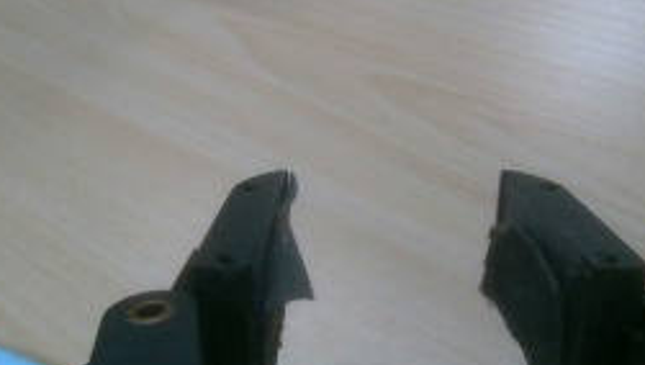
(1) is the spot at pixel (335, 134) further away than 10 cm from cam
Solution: yes
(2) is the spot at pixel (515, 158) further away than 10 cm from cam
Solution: yes
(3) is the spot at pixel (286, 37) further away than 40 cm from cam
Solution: no
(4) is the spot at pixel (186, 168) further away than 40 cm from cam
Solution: no
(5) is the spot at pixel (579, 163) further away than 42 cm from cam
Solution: no
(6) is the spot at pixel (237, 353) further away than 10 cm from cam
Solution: no
